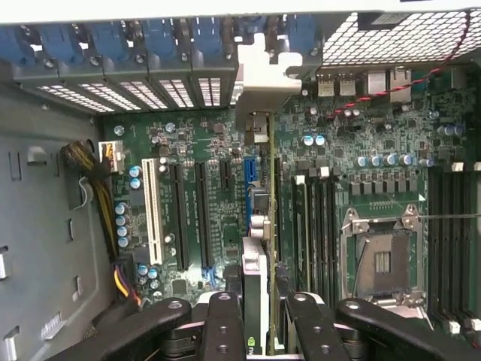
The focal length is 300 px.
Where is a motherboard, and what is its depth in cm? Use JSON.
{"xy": [361, 169], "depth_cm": 25.8}
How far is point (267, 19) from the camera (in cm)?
12.7
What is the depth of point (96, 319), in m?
0.191
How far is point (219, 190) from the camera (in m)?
0.251
